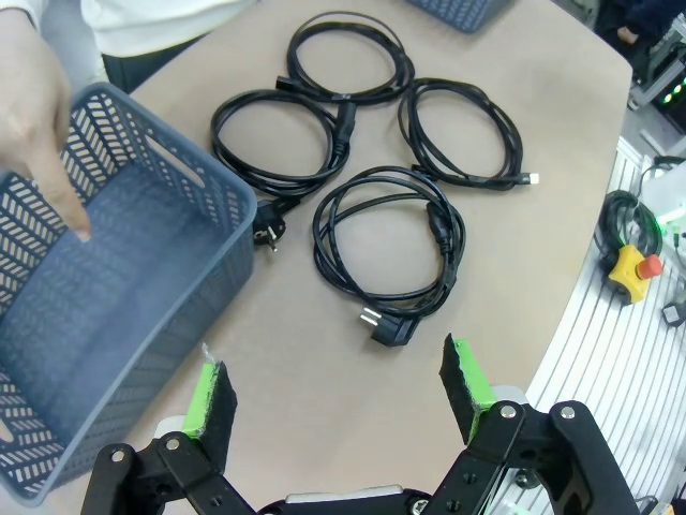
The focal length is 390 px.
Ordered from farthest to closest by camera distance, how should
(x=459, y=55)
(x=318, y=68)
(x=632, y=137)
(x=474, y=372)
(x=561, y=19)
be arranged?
1. (x=632, y=137)
2. (x=561, y=19)
3. (x=459, y=55)
4. (x=318, y=68)
5. (x=474, y=372)

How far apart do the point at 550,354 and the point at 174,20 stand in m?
0.738

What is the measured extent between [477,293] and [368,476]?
220mm

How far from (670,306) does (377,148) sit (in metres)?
0.663

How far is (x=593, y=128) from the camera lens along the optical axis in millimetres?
519

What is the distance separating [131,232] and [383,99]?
33.4 centimetres

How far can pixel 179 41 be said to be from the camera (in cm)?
45.6

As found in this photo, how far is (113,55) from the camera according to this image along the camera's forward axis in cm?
44.8

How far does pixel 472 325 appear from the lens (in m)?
0.389

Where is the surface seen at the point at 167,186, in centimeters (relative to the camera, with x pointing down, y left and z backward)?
(-8.3, 18.9, -38.3)

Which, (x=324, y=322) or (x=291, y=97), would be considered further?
(x=291, y=97)

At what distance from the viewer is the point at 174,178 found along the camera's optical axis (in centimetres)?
34.9

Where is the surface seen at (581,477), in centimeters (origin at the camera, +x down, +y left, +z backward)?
(4.9, -5.5, -6.8)

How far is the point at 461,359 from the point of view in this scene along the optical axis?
12.5cm

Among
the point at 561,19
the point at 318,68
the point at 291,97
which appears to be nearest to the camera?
the point at 291,97

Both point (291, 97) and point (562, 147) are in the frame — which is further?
point (562, 147)

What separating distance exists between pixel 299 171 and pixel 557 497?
0.390 metres

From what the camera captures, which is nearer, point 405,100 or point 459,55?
point 405,100

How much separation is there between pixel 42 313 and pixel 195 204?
212 mm

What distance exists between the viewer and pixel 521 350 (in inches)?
15.27

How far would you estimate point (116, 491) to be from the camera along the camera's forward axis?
7.1 centimetres

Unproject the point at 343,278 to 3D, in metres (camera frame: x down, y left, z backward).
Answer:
(0.015, 0.001, -0.378)

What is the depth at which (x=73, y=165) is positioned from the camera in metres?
0.316
